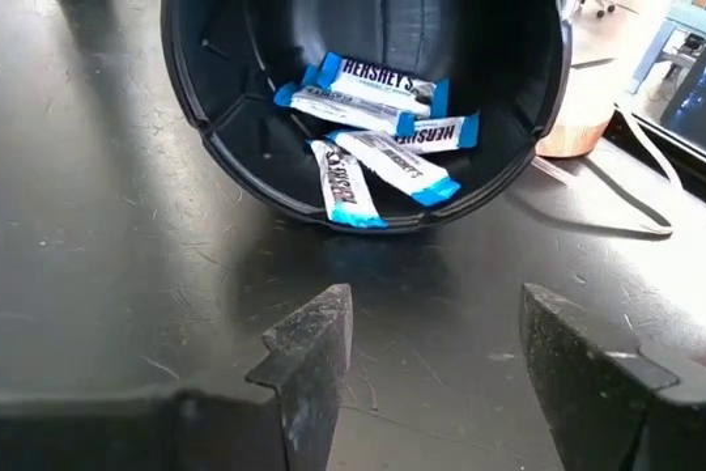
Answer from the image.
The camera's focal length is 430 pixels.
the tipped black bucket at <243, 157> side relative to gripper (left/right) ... left
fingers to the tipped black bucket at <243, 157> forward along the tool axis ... 12.8 centimetres
